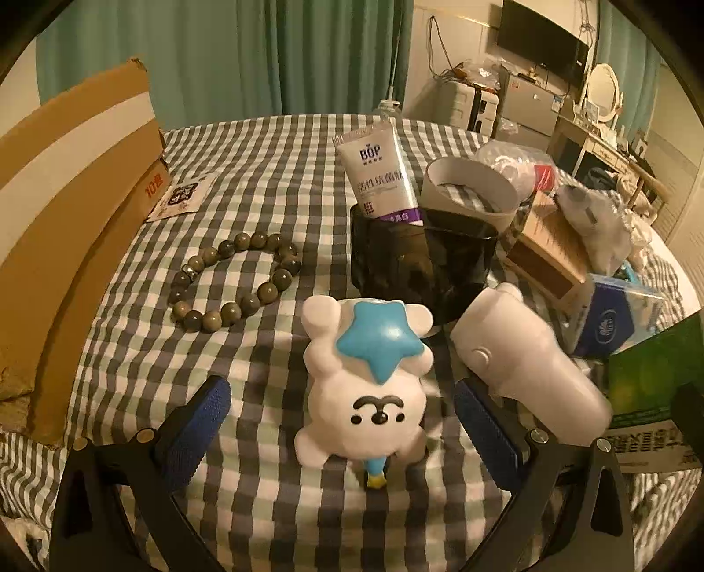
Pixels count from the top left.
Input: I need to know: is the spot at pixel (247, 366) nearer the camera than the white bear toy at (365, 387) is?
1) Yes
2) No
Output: 2)
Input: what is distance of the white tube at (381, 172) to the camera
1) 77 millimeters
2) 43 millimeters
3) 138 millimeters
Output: 3)
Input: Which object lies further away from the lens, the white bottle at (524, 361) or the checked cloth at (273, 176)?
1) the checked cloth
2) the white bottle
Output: 1)
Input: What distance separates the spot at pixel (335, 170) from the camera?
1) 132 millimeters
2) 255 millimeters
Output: 2)
